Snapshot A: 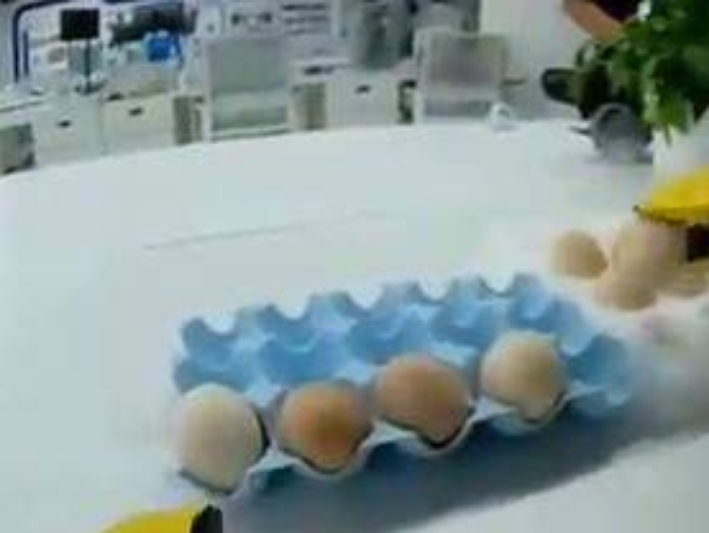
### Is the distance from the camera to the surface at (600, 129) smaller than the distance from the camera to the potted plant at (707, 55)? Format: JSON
{"value": false}

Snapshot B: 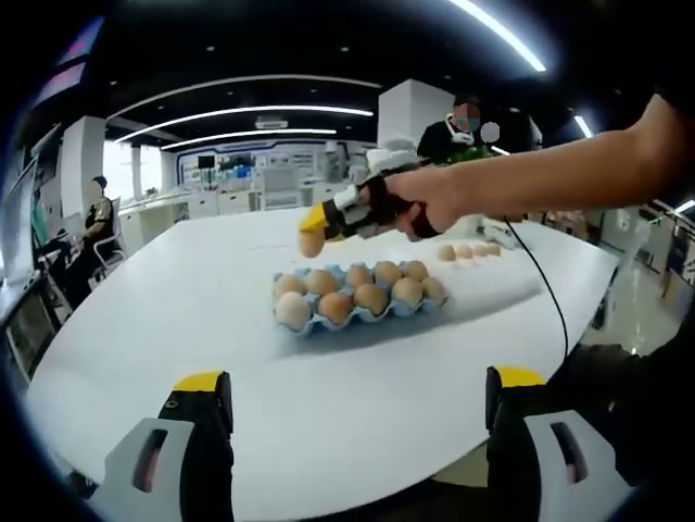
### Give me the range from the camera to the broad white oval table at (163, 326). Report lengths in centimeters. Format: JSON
{"value_cm": 24.5}

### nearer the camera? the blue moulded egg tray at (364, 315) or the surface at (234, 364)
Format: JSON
{"value": "surface at (234, 364)"}

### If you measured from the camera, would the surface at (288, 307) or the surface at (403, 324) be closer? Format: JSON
{"value": "surface at (288, 307)"}

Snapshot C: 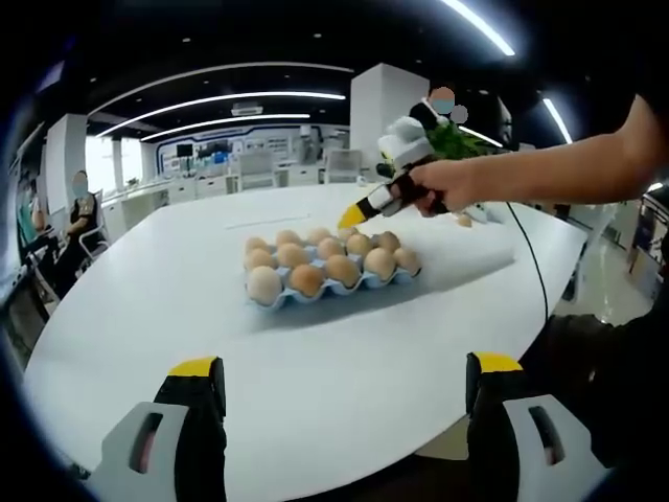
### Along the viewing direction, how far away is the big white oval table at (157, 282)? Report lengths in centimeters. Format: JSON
{"value_cm": 28.7}

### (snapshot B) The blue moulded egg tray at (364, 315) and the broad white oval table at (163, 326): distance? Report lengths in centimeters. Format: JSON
{"value_cm": 29.8}

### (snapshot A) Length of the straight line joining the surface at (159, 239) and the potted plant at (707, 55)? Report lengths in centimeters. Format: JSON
{"value_cm": 72.9}

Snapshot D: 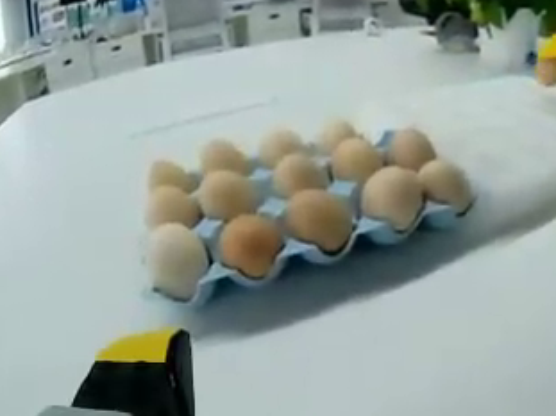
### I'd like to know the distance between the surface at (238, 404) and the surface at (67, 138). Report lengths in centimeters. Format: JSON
{"value_cm": 58.5}

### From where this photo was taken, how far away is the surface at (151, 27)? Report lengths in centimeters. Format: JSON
{"value_cm": 243.9}

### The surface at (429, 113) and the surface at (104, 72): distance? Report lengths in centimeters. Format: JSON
{"value_cm": 261.8}

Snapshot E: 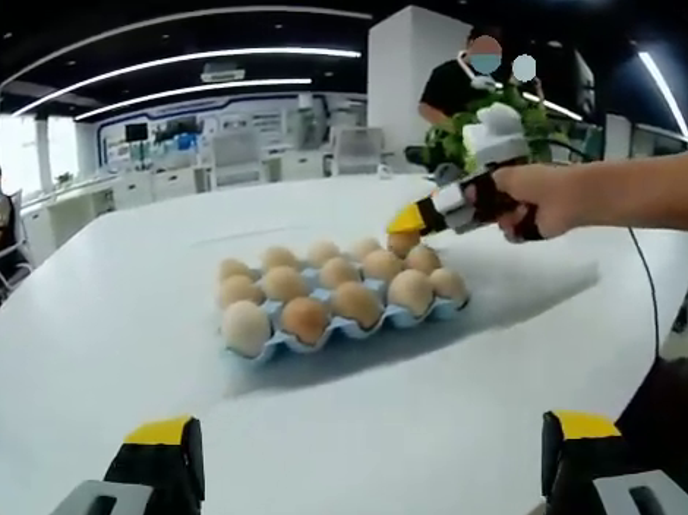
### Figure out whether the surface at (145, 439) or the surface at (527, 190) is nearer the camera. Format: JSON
{"value": "surface at (145, 439)"}

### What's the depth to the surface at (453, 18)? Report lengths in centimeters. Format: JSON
{"value_cm": 275.7}

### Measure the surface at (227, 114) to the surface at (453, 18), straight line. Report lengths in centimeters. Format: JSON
{"value_cm": 496.2}

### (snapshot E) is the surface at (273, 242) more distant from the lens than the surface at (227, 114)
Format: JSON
{"value": false}

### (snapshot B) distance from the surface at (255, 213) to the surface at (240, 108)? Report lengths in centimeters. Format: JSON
{"value_cm": 460.8}

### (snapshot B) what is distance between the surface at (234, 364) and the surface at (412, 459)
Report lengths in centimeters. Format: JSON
{"value_cm": 20.2}

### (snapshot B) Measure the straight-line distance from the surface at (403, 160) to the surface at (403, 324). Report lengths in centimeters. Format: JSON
{"value_cm": 21.8}

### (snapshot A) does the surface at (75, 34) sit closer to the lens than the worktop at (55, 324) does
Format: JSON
{"value": false}

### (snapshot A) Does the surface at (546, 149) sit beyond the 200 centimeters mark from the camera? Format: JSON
{"value": false}

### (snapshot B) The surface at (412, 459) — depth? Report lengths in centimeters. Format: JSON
{"value_cm": 12.9}

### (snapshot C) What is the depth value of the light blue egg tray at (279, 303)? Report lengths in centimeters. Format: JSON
{"value_cm": 24.1}

